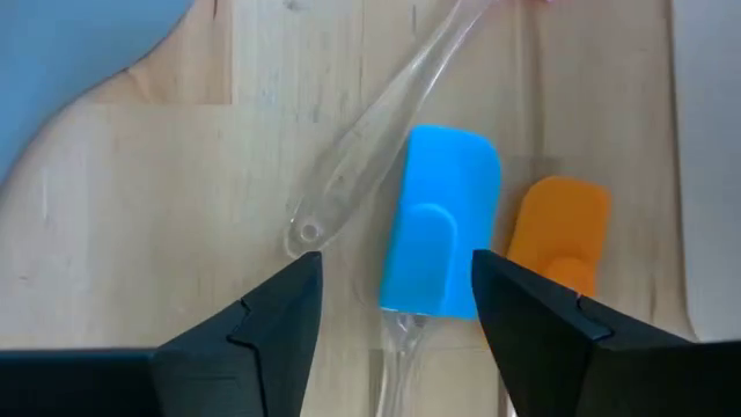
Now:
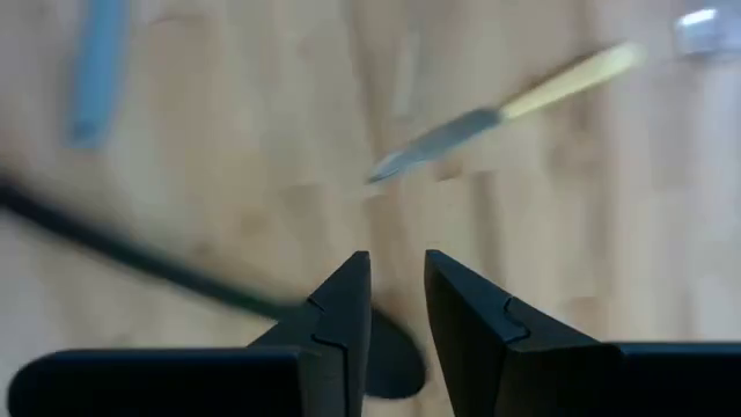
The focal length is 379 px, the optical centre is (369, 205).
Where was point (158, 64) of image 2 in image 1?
out of view
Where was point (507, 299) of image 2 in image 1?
on the gripper
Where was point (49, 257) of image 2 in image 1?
out of view
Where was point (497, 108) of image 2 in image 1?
out of view
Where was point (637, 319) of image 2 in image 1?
out of view
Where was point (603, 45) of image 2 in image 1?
out of view
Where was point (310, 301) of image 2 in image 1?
on the gripper
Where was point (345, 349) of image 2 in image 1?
on the gripper
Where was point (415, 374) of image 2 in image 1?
out of view
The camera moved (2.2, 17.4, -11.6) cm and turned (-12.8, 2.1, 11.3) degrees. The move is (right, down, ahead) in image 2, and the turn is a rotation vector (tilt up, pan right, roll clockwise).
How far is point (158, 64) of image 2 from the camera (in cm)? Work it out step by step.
In image 1: out of view, so can't triangulate
Depth by eye ≈ 24.3 cm
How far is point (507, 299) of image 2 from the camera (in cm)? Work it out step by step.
In image 1: it moves with the camera, so can't triangulate
Depth by eye ≈ 7.5 cm
